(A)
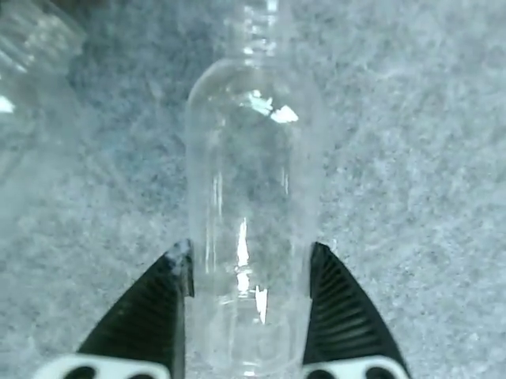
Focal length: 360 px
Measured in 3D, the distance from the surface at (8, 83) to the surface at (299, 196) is 4.1 in.
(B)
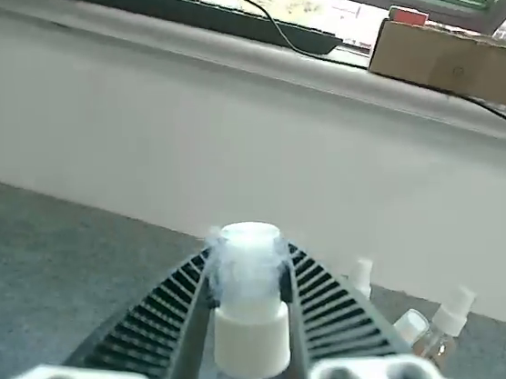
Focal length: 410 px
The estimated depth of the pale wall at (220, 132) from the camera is 19.6 in.
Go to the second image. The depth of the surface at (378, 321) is 3.7 in.
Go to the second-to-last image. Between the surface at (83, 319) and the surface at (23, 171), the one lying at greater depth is the surface at (83, 319).
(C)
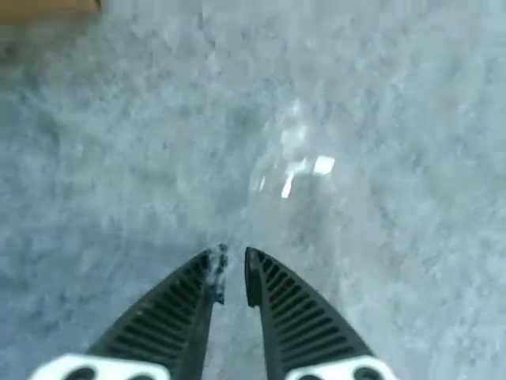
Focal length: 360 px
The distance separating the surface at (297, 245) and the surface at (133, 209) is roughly 2.7 in.
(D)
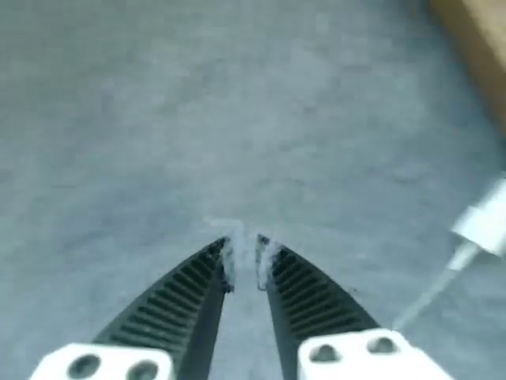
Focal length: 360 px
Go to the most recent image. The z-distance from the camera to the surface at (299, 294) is 3.9 in.
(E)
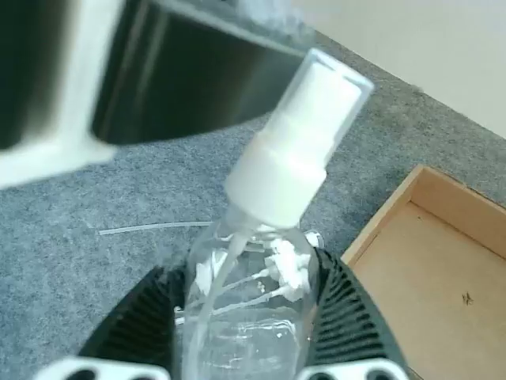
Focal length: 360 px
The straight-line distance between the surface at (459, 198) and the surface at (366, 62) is 10.0 in.
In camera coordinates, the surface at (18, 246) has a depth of 9.9 in.
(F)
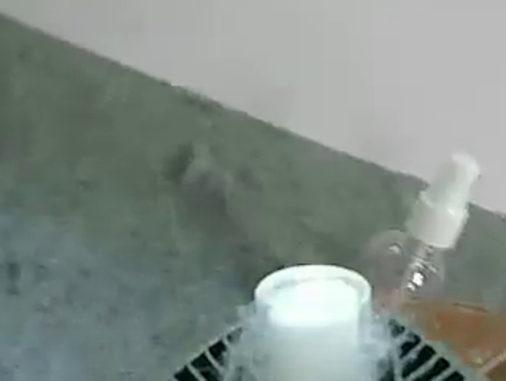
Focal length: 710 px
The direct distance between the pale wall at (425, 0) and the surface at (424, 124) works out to 3.4 in.
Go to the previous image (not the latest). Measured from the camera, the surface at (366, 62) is 18.4 in away.
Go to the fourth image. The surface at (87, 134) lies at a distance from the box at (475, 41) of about 10.2 in.
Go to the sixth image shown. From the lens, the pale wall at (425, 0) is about 17.7 in away.
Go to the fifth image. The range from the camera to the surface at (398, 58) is 17.5 in.
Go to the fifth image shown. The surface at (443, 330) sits 9.5 in from the camera.
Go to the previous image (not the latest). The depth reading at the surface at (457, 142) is 14.9 in.
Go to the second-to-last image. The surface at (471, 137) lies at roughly 15.3 in from the camera.
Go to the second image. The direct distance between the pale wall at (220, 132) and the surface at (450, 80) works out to 10.0 in.
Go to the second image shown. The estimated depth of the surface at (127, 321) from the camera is 3.7 in.
